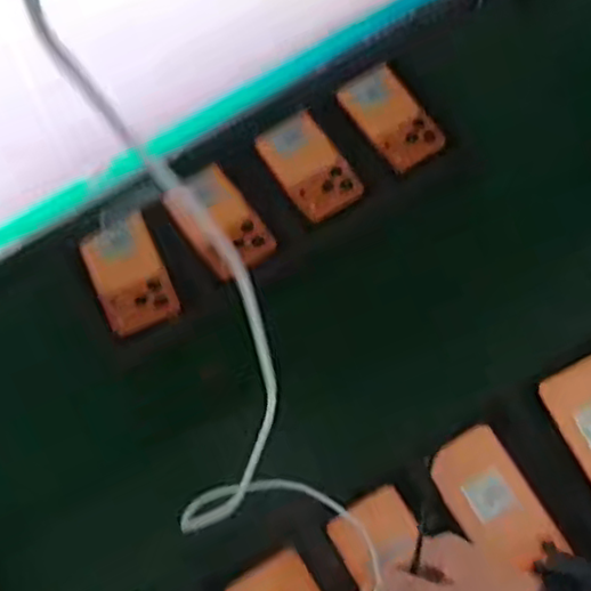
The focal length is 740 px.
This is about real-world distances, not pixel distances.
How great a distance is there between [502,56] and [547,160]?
5.16 inches

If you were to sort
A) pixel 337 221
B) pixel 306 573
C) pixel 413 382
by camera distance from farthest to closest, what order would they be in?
1. pixel 337 221
2. pixel 413 382
3. pixel 306 573

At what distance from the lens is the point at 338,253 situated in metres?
0.814

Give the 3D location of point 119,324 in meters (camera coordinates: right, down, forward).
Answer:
(-0.187, 0.032, 0.790)

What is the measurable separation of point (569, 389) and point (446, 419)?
125 millimetres

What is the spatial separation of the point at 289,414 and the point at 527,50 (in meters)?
0.500

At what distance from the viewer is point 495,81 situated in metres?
0.882

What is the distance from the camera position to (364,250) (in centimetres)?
81.5

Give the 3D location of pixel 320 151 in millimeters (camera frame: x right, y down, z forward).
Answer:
(29, -165, 868)

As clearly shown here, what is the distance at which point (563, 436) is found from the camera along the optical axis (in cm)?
71.0

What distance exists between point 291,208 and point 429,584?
1.445 feet

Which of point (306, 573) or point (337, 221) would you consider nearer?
point (306, 573)

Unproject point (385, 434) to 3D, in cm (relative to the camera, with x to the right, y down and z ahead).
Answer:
(8.8, 13.6, 71.7)

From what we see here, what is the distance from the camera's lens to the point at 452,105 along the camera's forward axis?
35.10 inches

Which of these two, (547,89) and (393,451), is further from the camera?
(547,89)

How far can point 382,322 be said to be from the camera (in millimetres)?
774

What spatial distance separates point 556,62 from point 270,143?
337mm

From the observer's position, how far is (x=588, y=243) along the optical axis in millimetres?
872

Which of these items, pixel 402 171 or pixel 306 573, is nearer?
pixel 306 573

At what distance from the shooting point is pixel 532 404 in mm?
721

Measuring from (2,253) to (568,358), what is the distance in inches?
22.53

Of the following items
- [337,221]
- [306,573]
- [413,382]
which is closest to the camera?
[306,573]

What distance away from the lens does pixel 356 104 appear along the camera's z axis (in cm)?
88.7
